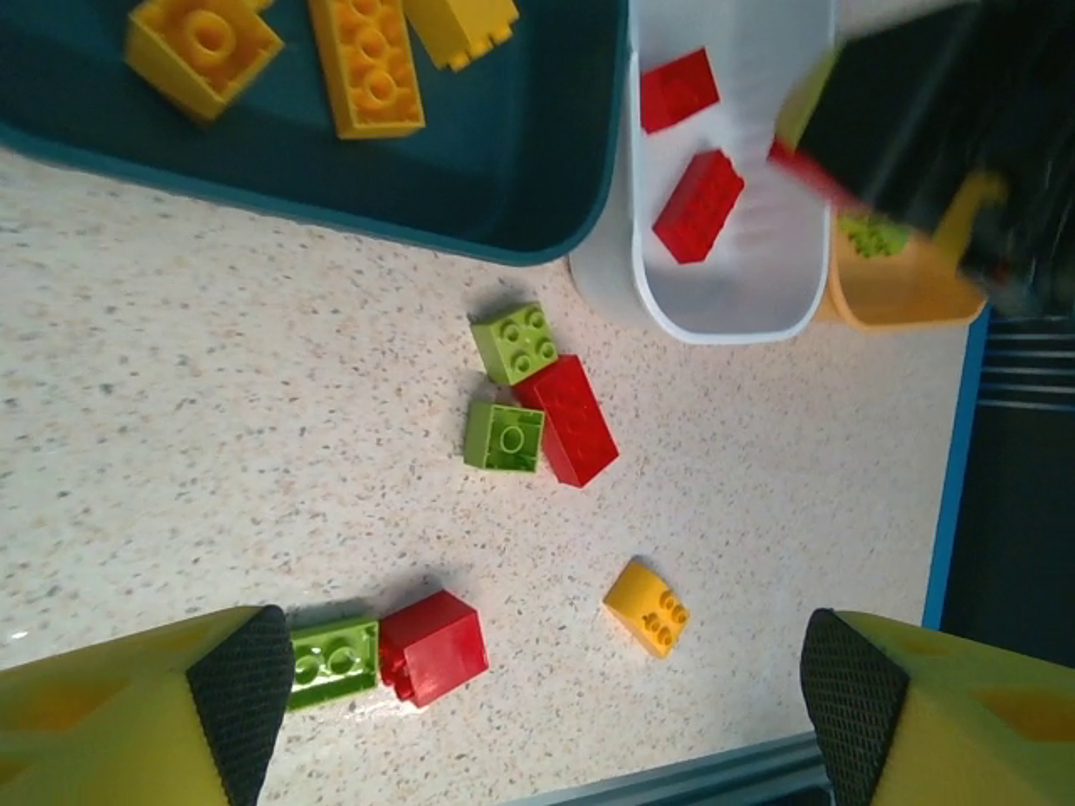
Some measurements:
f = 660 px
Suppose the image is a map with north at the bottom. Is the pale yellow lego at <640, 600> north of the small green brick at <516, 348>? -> yes
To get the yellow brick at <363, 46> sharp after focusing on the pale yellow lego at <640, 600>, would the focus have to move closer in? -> yes
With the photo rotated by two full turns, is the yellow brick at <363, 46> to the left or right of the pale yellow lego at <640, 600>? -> left
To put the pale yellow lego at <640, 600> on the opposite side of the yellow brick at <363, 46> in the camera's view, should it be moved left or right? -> left
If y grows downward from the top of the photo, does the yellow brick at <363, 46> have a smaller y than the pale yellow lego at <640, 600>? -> yes
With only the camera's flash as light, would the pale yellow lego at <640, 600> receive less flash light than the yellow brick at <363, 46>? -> yes
